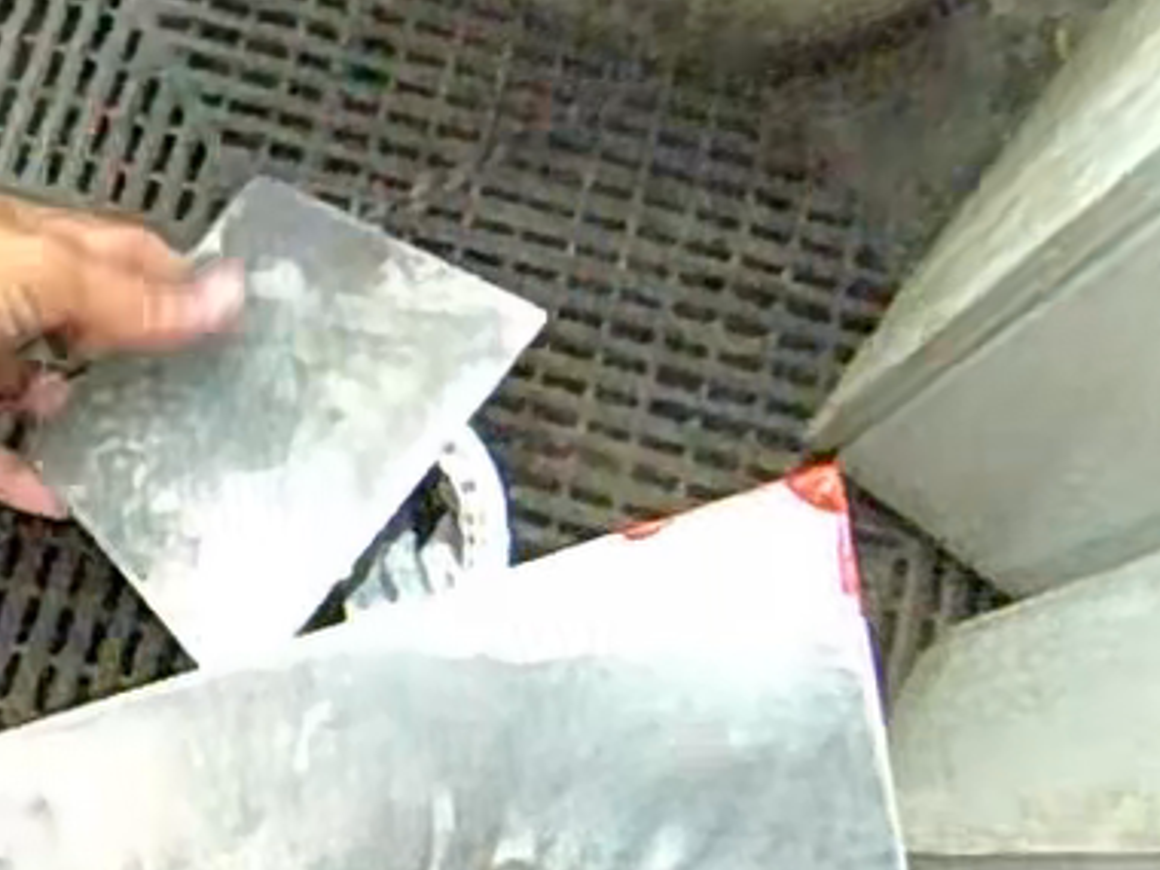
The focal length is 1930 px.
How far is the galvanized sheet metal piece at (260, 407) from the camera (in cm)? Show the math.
Edge pixels: (505, 290), (188, 659)
Actual size ≈ 14.7 cm
Apparent size = √((505 − 188)² + (659 − 290)²) = 486 px
Distance = focal length × actual size / apparent size = 1930 × 14.7 / 486 = 58.4 cm
